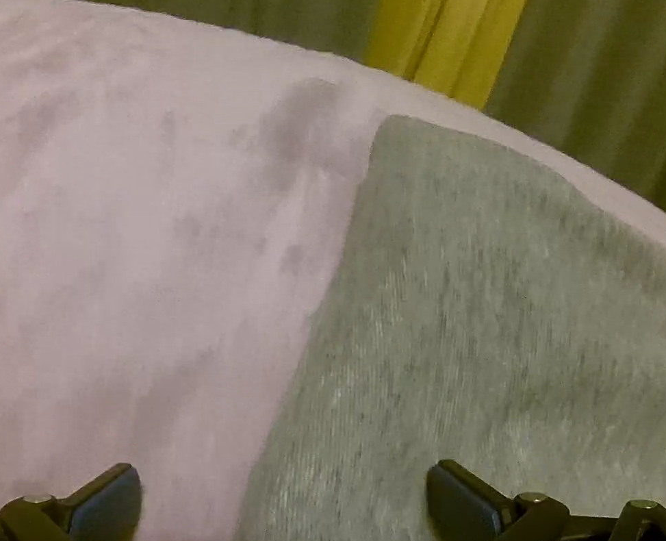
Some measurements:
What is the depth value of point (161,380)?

19.4 centimeters

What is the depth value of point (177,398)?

19.0 centimeters

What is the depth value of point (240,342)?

21.8 centimeters

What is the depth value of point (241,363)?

21.1 centimeters

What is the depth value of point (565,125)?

125.6 centimeters

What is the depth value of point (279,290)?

24.6 centimeters

